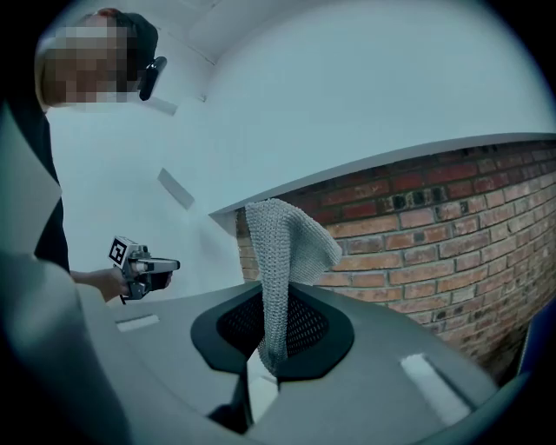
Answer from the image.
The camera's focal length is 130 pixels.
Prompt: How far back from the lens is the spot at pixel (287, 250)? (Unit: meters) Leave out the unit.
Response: 0.077

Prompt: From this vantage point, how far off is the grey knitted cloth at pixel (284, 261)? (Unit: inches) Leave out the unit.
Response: 2.9

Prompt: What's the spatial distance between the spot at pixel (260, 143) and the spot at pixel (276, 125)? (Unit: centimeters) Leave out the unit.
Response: 8.5

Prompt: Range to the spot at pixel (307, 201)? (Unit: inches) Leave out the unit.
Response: 19.4

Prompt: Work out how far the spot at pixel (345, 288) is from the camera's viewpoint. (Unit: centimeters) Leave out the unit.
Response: 40.3

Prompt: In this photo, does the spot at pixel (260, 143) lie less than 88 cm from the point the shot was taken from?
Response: yes

